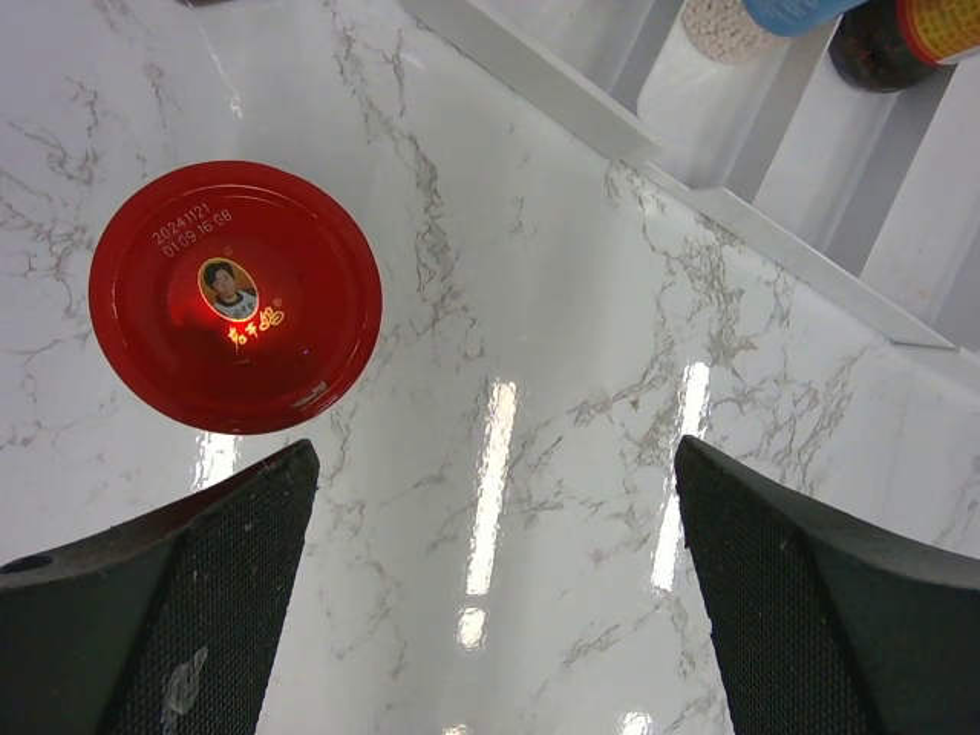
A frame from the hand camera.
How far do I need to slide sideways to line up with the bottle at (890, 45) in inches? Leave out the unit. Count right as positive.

7.9

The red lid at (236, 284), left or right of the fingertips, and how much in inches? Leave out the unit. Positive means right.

-2.4

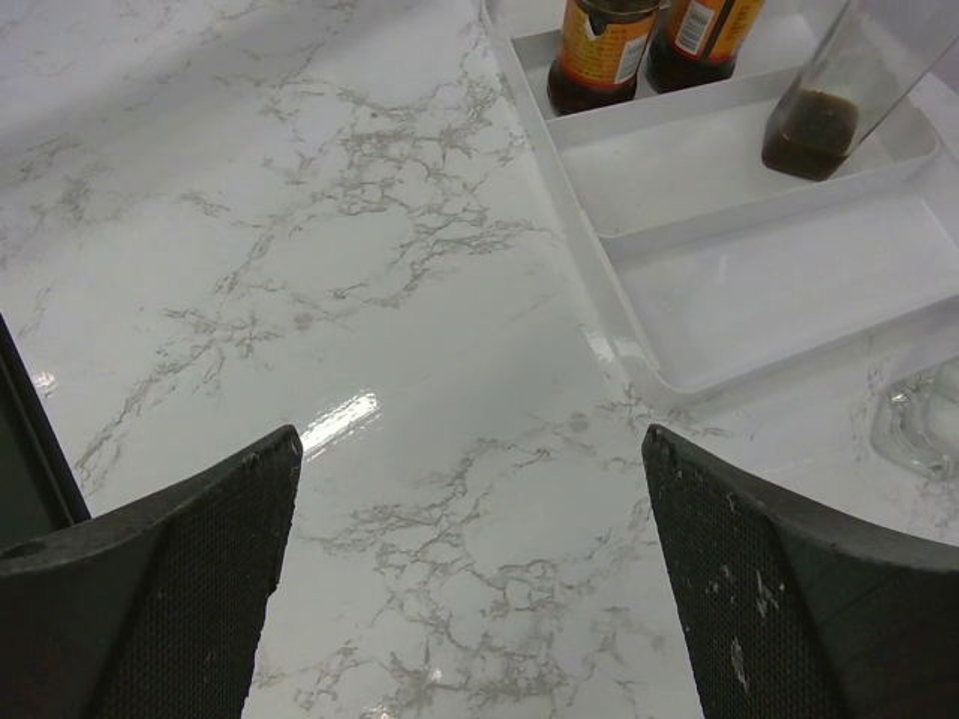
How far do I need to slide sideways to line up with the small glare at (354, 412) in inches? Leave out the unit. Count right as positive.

-3.0

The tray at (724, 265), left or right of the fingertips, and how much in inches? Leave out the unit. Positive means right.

7.0

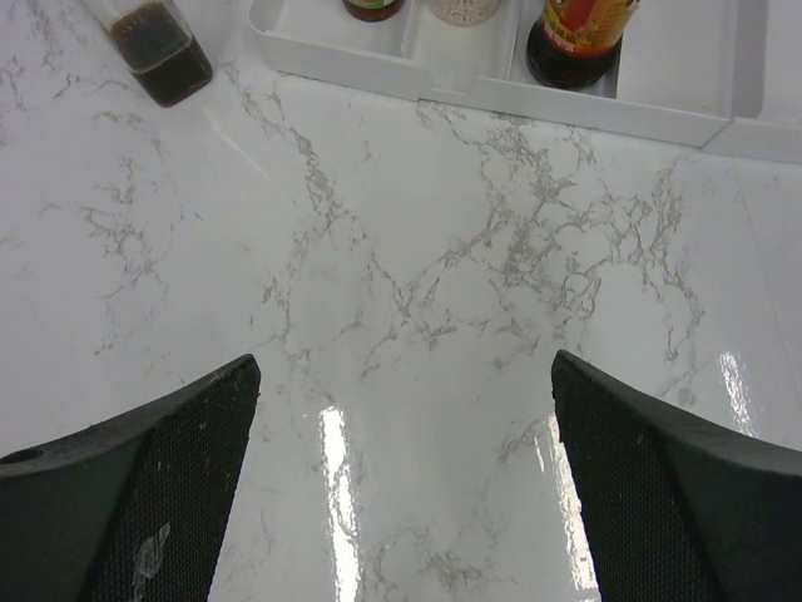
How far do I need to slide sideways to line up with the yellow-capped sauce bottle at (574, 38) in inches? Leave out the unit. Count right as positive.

4.5

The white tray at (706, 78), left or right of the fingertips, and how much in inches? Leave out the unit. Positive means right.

9.5

